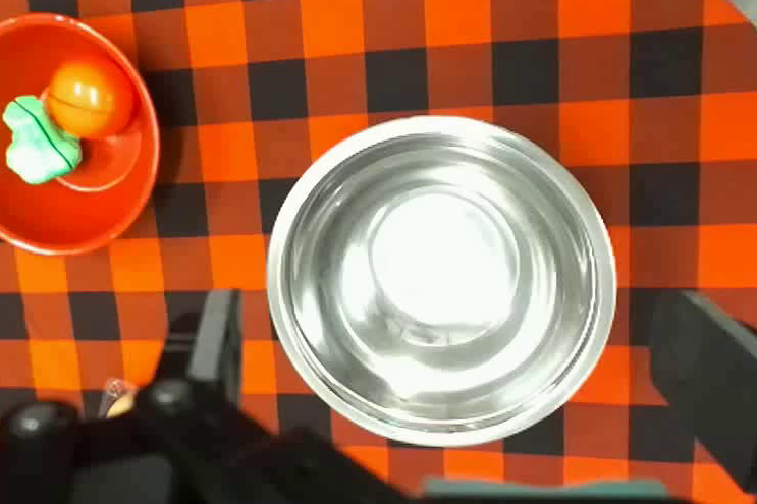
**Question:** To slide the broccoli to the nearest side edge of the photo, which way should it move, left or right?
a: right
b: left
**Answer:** b: left

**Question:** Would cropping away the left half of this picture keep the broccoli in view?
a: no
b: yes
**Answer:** a: no

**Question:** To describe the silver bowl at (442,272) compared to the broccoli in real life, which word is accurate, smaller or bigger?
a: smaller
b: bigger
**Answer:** b: bigger

